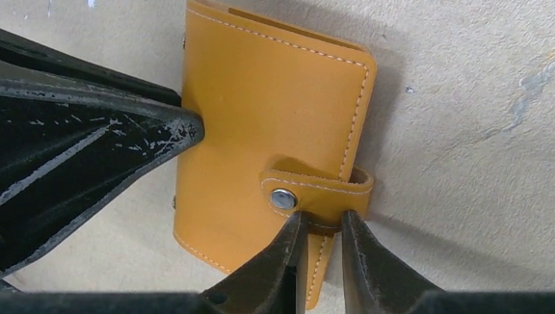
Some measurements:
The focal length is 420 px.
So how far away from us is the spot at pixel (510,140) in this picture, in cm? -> About 11.9 cm from the camera.
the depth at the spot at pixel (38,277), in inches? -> Roughly 12.7 in from the viewpoint.
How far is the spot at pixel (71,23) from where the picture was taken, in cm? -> The camera is 21.5 cm from the spot at pixel (71,23).
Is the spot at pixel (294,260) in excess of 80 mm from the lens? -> Yes
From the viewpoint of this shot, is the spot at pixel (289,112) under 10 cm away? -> No
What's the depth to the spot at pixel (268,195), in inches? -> Depth: 6.0 in.
